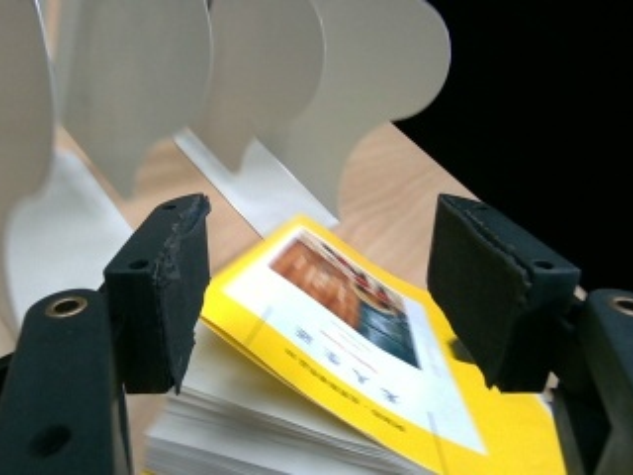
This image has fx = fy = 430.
Order the point at x=38, y=272 and the point at x=66, y=432 by distance to the camera: which is closest?
point at x=66, y=432

What's the distance from my viewpoint to the point at x=143, y=183 (mm)?
296

Estimate depth: the point at x=184, y=349. Give it in mm.
83

The point at x=275, y=92 vs the point at x=554, y=343, which is nearer the lens?
point at x=554, y=343

For the log: distance between the point at x=184, y=349 and the point at x=143, y=183 (mm)?
241

Can you tell how far the point at x=372, y=97 is from the camera (mm)?
331

